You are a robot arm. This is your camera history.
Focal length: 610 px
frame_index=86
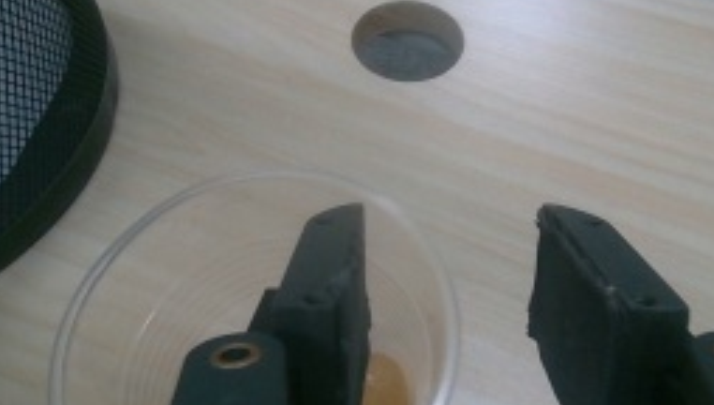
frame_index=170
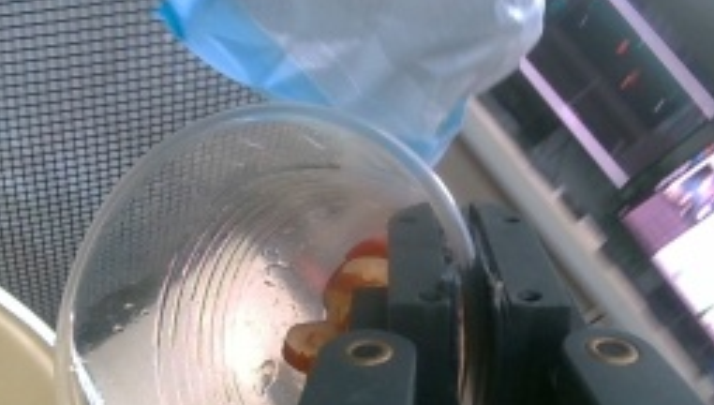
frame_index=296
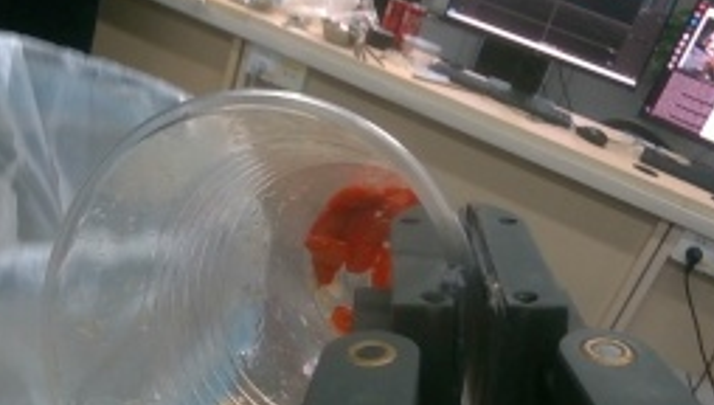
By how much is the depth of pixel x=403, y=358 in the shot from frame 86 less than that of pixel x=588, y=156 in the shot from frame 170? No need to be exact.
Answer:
159 cm
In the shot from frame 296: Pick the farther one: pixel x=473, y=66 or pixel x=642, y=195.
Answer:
pixel x=473, y=66
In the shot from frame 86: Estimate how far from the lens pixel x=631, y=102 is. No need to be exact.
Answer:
about 25 cm
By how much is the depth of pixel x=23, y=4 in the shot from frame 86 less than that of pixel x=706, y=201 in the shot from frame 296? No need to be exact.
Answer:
117 cm
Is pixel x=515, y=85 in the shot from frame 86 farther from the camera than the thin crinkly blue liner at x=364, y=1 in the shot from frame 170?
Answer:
yes
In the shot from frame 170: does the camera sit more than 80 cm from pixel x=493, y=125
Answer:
yes
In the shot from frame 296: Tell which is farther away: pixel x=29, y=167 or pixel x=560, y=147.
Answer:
pixel x=560, y=147
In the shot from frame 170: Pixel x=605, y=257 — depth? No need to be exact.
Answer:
about 159 cm
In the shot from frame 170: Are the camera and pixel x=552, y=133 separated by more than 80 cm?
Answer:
yes
